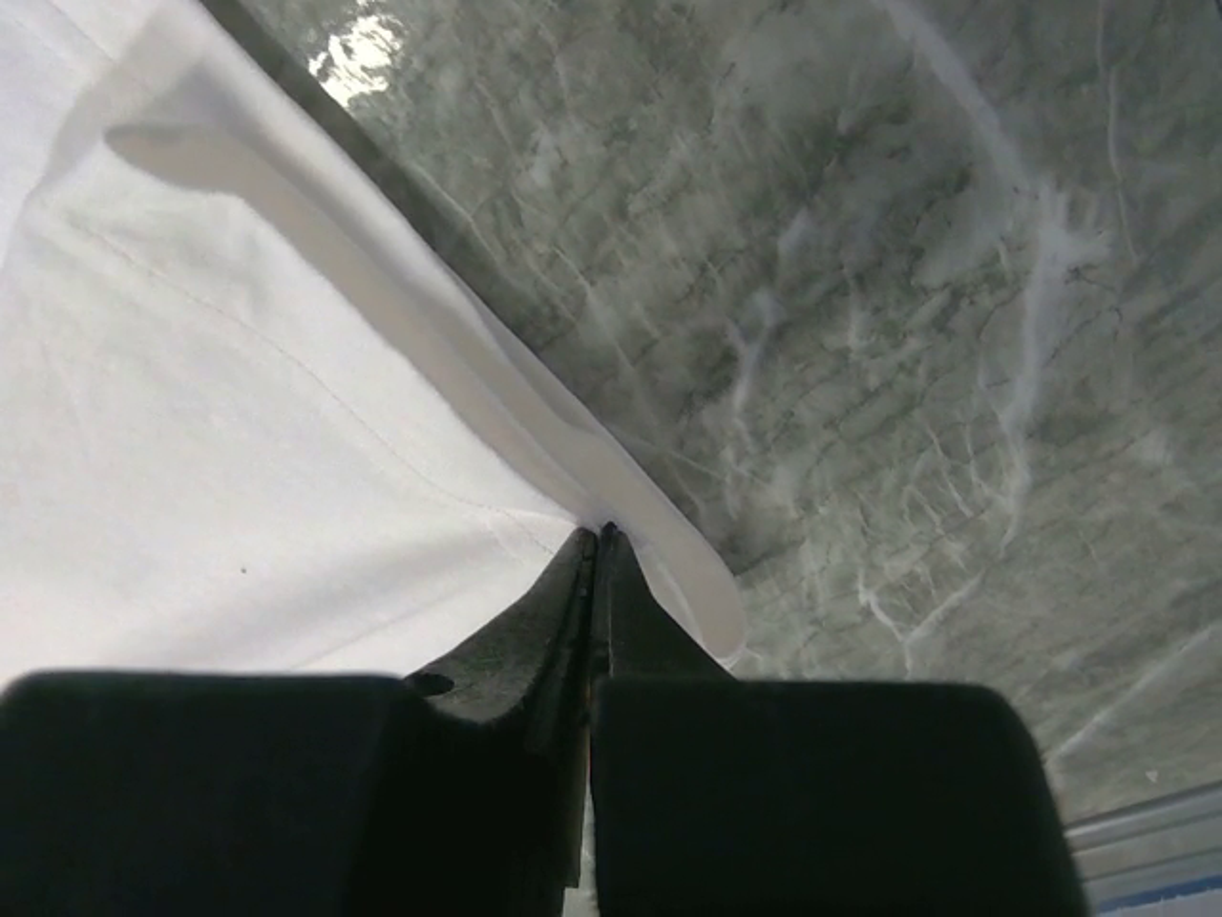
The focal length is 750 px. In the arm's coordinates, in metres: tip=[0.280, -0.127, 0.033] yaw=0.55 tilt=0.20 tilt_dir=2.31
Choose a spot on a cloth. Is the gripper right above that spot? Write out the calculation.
Cloth: at (287, 457)
Spot straight below the gripper: (605, 486)
Gap right in the picture ≈ -0.070 m
Gap up in the picture ≈ 0.005 m
Picture right, in the arm's axes = (cos(yaw), sin(yaw)) = (cos(0.55), sin(0.55)) = (0.853, 0.523)
Picture up, in the arm's axes = (-sin(yaw), cos(yaw)) = (-0.523, 0.853)
Move = gap right × picture right + gap up × picture up = -0.070 × (0.853, 0.523) + 0.005 × (-0.523, 0.853) = (-0.062, -0.032) m
Goal = tip + move = (0.280, -0.127) + (-0.062, -0.032) = (0.218, -0.159) m
Length of the move = √((-0.062)² + (-0.032)²) = 0.070 m
Lined up (within 0.02 m)? 0.070 ≥ 0.02, so no
